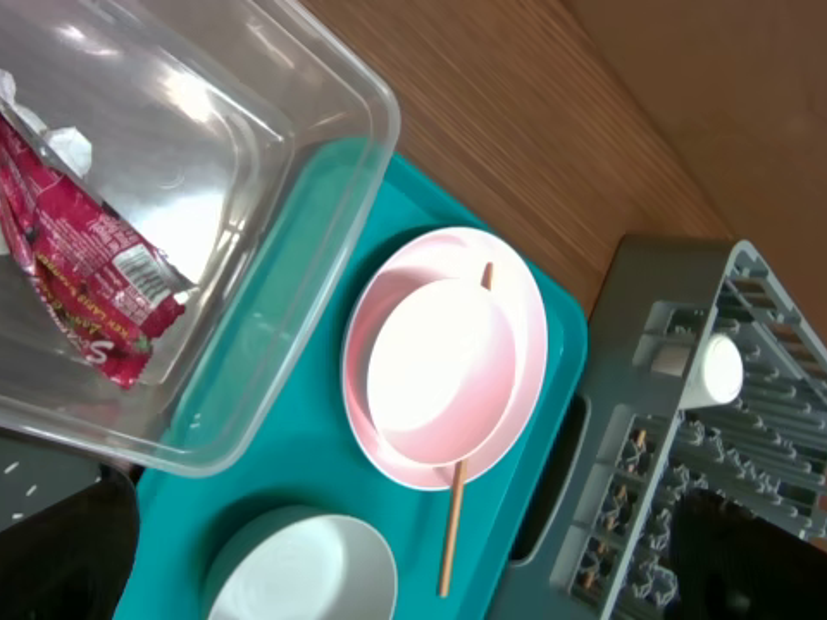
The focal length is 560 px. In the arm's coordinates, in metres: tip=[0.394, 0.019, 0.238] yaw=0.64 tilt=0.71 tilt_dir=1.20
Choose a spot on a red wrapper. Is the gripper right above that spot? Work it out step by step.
Red wrapper: at (100, 272)
Where the gripper would land: (141, 341)
Error right in the picture ≈ -0.016 m
Error up in the picture ≈ 0.033 m
Picture right, in the arm's axes = (cos(yaw), sin(yaw)) = (cos(0.64), sin(0.64)) = (0.802, 0.597)
Picture up, in the arm's axes = (-sin(yaw), cos(yaw)) = (-0.597, 0.802)
Move = error right × picture right + error up × picture up = -0.016 × (0.802, 0.597) + 0.033 × (-0.597, 0.802) = (-0.033, 0.017) m
Goal = tip + move = (0.394, 0.019) + (-0.033, 0.017) = (0.361, 0.036) m
Length of the move = √((-0.033)² + 0.017²) = 0.037 m
Lined up (within 0.02 m)? 0.037 ≥ 0.02, so no
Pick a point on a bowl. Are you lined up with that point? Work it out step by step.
Bowl: at (441, 372)
Where the gripper would land: (141, 341)
Error right in the picture ≈ 0.201 m
Error up in the picture ≈ -0.042 m
Picture right, in the arm's axes = (cos(yaw), sin(yaw)) = (cos(0.64), sin(0.64)) = (0.802, 0.597)
Picture up, in the arm's axes = (-sin(yaw), cos(yaw)) = (-0.597, 0.802)
Move = error right × picture right + error up × picture up = 0.201 × (0.802, 0.597) + (-0.042) × (-0.597, 0.802) = (0.186, 0.086) m
Goal = tip + move = (0.394, 0.019) + (0.186, 0.086) = (0.580, 0.105) m
Length of the move = √(0.186² + 0.086²) = 0.205 m
Lined up (within 0.02 m)? 0.205 ≥ 0.02, so no
